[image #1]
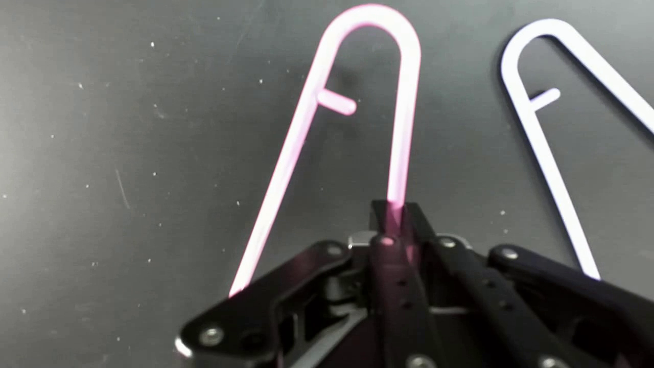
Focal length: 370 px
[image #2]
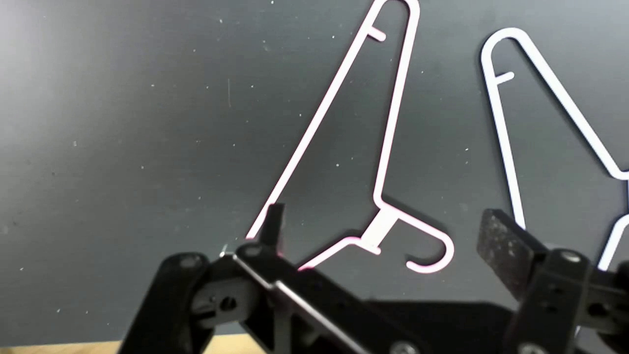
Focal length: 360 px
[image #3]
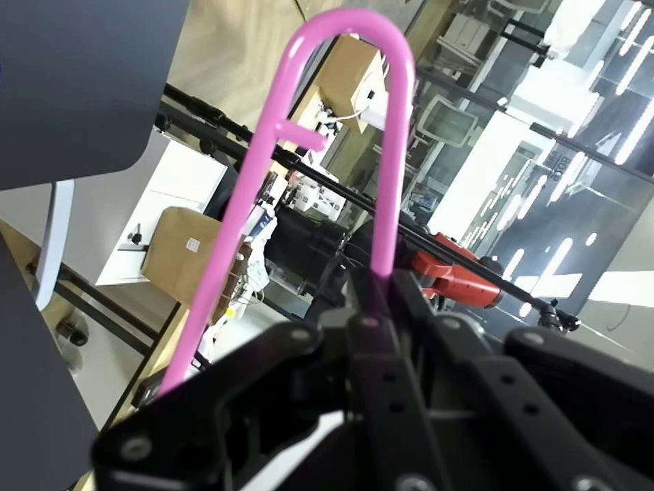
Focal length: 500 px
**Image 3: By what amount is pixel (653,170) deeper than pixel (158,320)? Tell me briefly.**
Pixel (653,170) sits deeper in the scene than pixel (158,320), by 149.6 centimetres.

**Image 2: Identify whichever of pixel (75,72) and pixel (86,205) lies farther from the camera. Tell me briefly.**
From the camera's viewpoint, the farther of pixel (75,72) and pixel (86,205) is pixel (86,205).

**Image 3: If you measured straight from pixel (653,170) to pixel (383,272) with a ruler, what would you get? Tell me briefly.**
As the crow flies, pixel (653,170) to pixel (383,272) is 410.4 centimetres.

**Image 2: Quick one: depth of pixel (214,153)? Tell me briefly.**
The estimated depth of pixel (214,153) from the camera is 34.7 centimetres.

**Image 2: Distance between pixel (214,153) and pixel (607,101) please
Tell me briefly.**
The distance of pixel (214,153) from pixel (607,101) is about 35.5 centimetres.

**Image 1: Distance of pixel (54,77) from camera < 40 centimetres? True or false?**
True.

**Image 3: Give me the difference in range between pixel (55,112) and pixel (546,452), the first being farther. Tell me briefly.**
Behind pixel (546,452), at a greater camera distance, sits pixel (55,112), by 59.9 centimetres.

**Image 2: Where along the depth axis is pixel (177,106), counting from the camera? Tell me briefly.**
Along the camera's viewing axis, pixel (177,106) is 32.9 centimetres out.

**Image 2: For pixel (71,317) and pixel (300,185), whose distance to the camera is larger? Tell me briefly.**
Of pixel (71,317) and pixel (300,185), the camera is farther from pixel (71,317).

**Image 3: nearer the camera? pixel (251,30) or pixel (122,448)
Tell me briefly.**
Between pixel (251,30) and pixel (122,448), the one that comes first in depth is pixel (122,448).

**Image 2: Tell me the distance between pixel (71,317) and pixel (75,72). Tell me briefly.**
From pixel (71,317) to pixel (75,72) it is 30.6 centimetres.

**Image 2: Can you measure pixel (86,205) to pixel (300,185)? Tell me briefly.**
In the real scene, pixel (86,205) and pixel (300,185) are separated by 22.5 centimetres, point to point.

